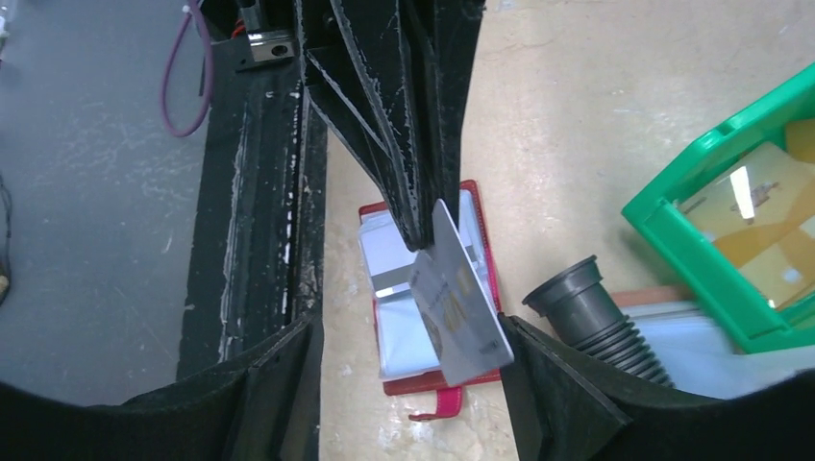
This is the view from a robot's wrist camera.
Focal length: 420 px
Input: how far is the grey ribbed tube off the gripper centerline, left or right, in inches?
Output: 3.7 right
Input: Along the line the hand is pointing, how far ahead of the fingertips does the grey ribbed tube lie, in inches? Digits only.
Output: 2.8
